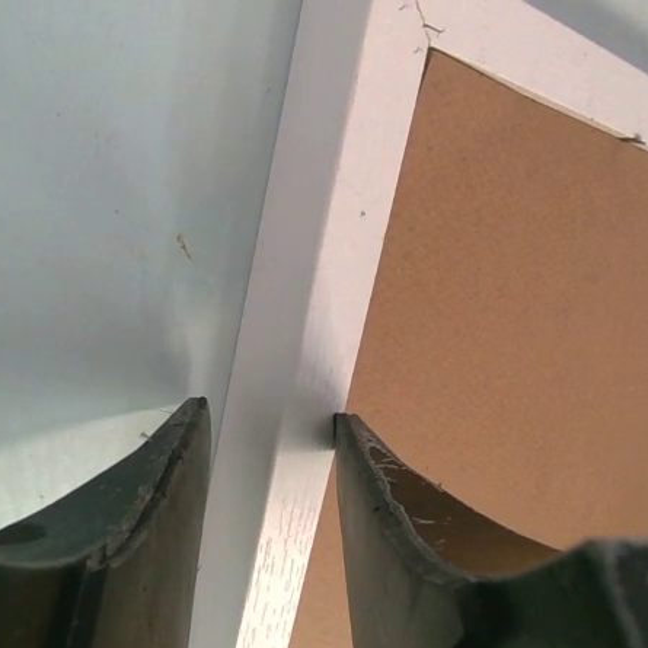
I need to move sideways to line up with the board at [577, 335], and the move is 4 in right.
Relative to the end effector, the white rail at [322, 233] falls on the right.
The range from the camera to the board at [577, 335] is 9 in.
The approach-axis offset between the TCP and the white rail at [322, 233] is 1 in.
